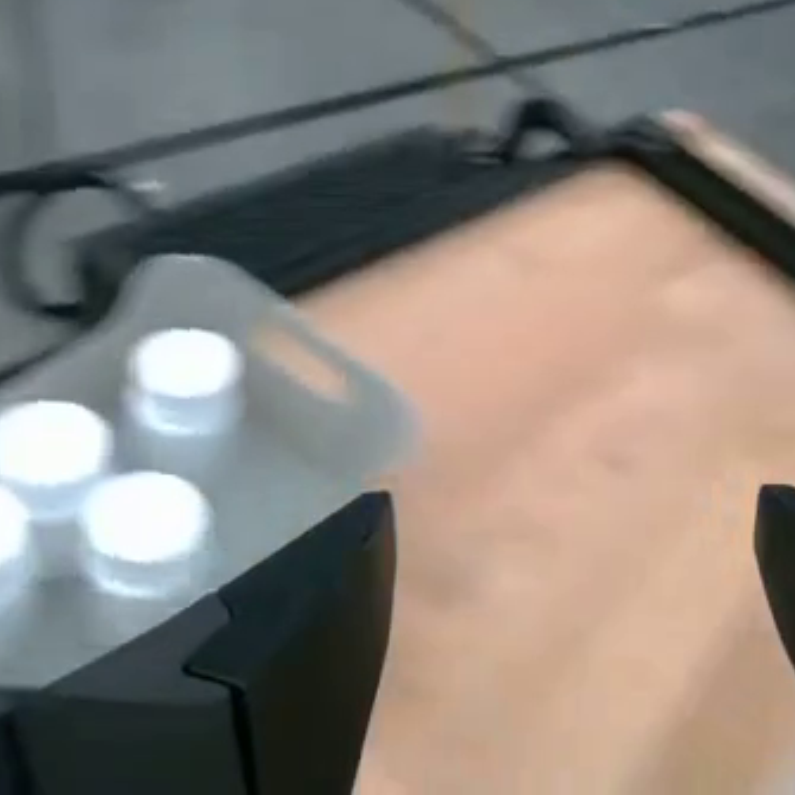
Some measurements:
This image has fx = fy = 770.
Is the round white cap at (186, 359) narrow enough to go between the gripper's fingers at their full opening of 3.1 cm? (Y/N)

N

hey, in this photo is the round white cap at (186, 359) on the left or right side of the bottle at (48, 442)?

right

